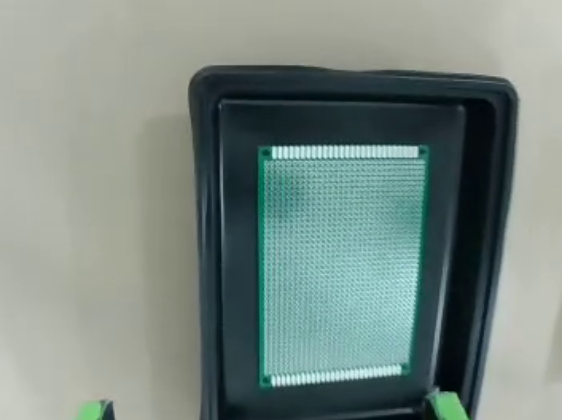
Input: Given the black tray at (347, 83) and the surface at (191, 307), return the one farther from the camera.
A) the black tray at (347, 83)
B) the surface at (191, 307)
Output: B
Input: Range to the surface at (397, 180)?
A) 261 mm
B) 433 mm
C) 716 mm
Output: A
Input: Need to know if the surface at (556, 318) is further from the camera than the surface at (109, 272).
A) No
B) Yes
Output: B
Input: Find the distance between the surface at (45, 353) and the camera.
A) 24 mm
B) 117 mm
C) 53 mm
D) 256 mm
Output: D
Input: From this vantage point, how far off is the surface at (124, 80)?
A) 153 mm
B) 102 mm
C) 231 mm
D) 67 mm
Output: C
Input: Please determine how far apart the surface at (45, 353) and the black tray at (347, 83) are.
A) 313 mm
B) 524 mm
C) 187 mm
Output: C
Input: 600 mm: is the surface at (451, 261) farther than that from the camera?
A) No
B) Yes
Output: A
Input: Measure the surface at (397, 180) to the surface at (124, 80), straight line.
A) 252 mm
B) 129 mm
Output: B
